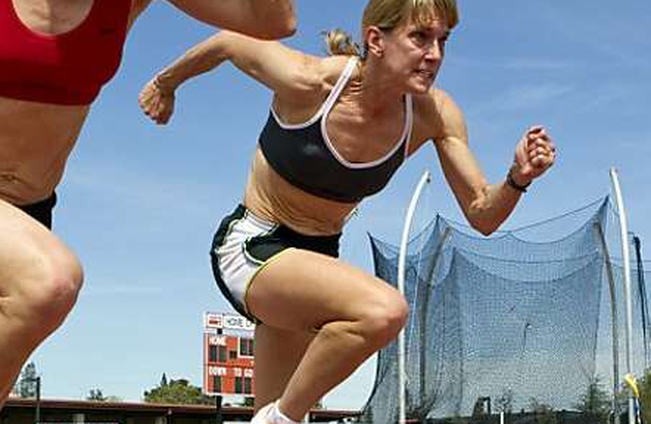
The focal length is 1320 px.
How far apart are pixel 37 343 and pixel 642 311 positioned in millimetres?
28546

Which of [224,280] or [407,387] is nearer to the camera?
[224,280]

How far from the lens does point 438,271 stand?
31328 mm

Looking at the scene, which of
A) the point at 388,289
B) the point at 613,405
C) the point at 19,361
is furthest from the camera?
the point at 613,405

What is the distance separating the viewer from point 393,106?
15.7ft

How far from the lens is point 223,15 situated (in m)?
3.48

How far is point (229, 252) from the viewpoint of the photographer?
194 inches

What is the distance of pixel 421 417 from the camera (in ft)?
105

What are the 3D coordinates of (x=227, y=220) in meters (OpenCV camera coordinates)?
(-0.37, 0.03, 5.08)

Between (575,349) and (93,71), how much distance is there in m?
27.6

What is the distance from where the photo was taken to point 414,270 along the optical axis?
104 ft

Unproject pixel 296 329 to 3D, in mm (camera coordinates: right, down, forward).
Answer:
(-103, 425, 4788)

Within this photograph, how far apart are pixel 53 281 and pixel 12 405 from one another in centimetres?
4452

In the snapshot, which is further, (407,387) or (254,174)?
(407,387)

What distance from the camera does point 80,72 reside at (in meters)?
3.43

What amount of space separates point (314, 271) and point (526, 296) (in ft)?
86.1

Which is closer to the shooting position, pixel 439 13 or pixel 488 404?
pixel 439 13

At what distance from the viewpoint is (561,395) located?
3014 cm

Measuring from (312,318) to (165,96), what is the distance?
1182 millimetres

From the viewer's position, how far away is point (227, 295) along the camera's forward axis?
5002 mm

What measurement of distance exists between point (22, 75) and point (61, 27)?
158mm

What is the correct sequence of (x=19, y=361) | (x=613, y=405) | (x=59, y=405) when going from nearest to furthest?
1. (x=19, y=361)
2. (x=613, y=405)
3. (x=59, y=405)

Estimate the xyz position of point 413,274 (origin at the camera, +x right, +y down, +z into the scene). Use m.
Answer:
(2.13, 1.52, 31.90)
